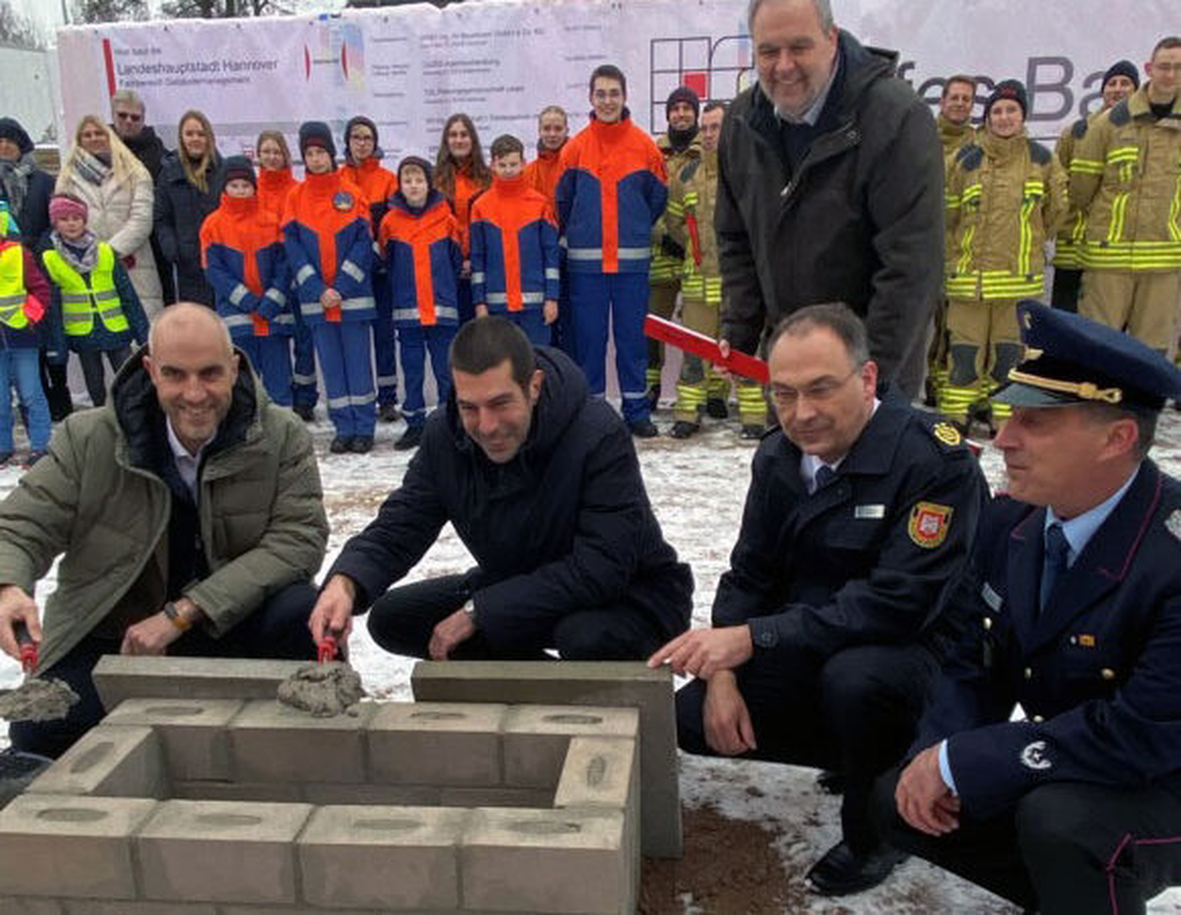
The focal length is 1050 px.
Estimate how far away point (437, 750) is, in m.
2.141
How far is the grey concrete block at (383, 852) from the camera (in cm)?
173.2
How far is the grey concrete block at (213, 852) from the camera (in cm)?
176.3
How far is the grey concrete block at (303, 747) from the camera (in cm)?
217.4
